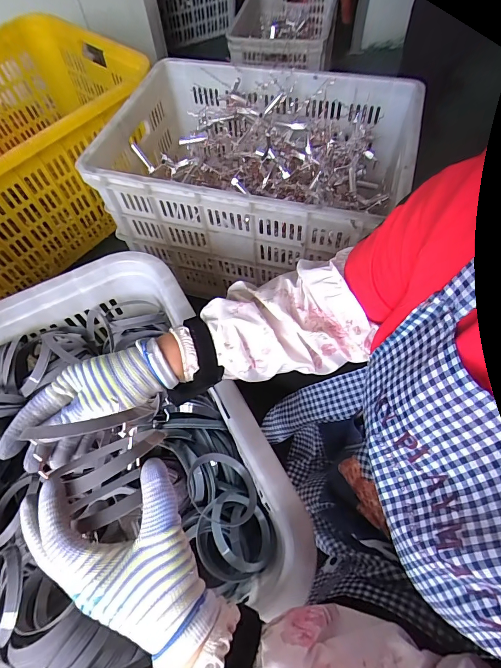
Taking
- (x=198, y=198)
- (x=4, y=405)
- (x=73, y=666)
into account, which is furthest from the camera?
(x=198, y=198)

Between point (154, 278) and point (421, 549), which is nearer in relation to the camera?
point (421, 549)

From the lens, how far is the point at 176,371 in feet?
1.22

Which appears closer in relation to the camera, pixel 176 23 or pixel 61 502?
pixel 61 502

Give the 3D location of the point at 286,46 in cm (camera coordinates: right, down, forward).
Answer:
(13.0, -104.3, 130.6)

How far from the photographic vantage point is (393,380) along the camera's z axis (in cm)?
30.8

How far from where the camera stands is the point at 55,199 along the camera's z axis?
0.95m

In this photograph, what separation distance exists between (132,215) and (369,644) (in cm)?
84.7

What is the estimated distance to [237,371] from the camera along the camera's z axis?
40.1 centimetres

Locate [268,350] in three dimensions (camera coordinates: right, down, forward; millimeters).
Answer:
(20, 18, 397)

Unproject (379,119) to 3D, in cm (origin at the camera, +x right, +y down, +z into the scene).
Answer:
(32.6, -54.2, 90.9)

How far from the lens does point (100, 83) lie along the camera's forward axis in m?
1.12

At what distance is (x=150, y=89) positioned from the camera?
0.94m

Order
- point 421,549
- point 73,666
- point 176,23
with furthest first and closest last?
point 176,23, point 73,666, point 421,549

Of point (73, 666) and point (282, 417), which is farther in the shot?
point (282, 417)

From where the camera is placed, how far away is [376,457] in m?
0.32

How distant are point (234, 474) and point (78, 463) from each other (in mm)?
299

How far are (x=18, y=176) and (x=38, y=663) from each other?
90.5 centimetres

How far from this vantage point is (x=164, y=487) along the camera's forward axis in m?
0.29

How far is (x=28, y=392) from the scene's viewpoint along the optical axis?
0.59 meters

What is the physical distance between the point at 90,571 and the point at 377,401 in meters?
0.27

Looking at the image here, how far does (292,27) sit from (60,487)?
1912 millimetres

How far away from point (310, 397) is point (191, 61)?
948 mm
